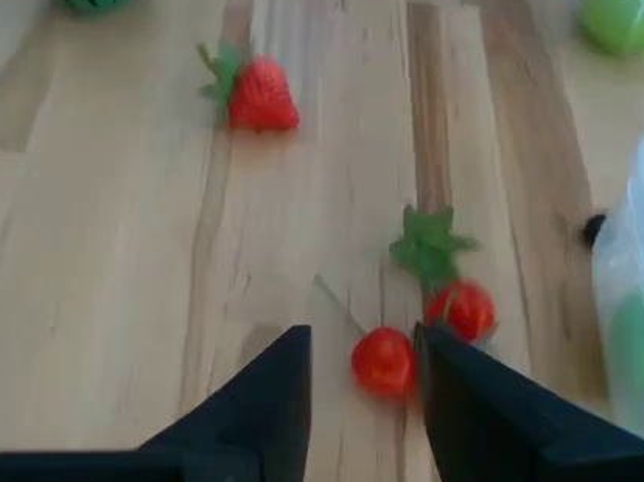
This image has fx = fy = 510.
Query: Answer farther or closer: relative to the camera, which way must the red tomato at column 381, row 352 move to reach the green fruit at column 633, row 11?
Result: farther
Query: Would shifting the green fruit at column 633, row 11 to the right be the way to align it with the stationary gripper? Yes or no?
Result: no
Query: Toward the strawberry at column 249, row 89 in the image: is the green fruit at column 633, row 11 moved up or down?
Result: down
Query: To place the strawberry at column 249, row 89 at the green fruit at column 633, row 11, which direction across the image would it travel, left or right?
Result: right
